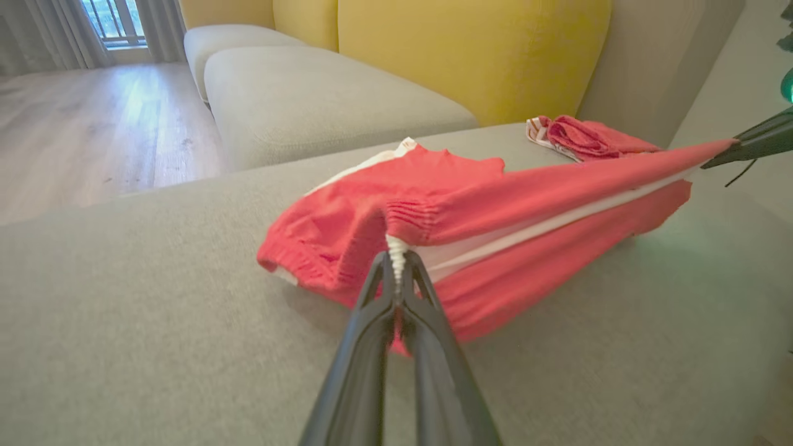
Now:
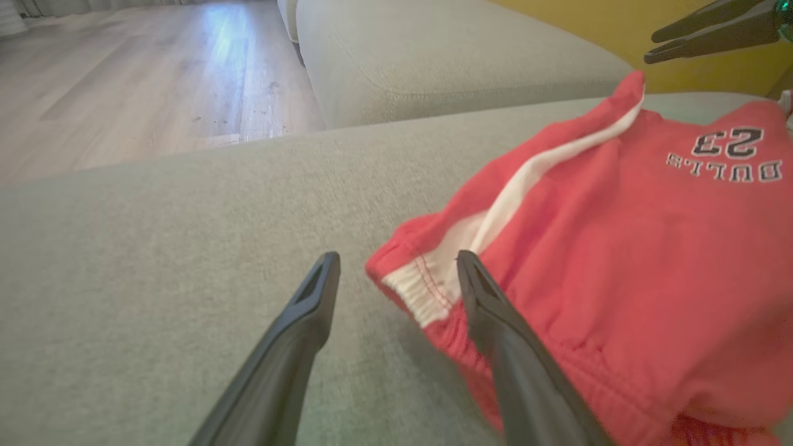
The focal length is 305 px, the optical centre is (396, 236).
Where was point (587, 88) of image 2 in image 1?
[429, 130]
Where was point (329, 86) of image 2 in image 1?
[231, 142]
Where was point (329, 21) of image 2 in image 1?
[228, 88]
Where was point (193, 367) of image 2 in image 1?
[100, 307]
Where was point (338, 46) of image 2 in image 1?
[234, 109]
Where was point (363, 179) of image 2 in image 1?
[220, 206]
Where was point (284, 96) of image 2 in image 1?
[197, 152]
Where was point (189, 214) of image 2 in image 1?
[98, 238]
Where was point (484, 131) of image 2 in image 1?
[316, 168]
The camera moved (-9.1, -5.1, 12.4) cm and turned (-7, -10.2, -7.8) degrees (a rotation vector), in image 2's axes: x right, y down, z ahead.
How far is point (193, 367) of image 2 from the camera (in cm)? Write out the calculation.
Match in image 1: (100, 307)
Lens distortion: too large to triangulate
Estimated depth ≈ 10.8 cm
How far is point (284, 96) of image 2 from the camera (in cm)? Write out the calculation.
Match in image 1: (197, 152)
Lens distortion: small
With the camera's turn undone = (197, 152) rotated by (7, 10.2, 7.8) degrees = (275, 98)
Shift in x = 275 - 284 = -9 px, too small to triangulate
Estimated depth ≈ 118.1 cm
